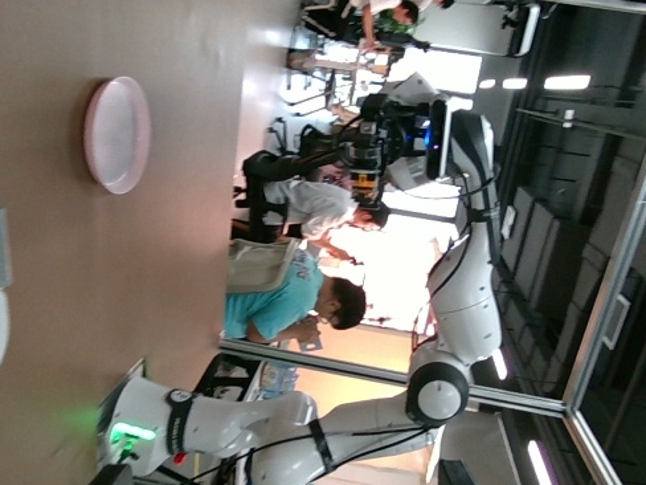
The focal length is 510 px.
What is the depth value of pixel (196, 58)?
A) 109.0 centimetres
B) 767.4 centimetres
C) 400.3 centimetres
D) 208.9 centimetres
A
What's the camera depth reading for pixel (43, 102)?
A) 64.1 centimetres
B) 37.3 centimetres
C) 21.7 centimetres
A
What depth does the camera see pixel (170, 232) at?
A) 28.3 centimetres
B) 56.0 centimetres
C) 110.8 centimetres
C
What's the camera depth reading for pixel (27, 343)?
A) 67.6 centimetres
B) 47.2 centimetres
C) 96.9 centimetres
A
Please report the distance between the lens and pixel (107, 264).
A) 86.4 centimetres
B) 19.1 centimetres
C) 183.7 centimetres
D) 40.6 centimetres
A
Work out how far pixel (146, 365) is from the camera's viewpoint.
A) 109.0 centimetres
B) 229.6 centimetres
A
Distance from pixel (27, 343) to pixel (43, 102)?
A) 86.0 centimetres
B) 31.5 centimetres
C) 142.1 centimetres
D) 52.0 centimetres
B
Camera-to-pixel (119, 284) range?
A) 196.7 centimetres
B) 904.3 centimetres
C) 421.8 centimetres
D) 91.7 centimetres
D
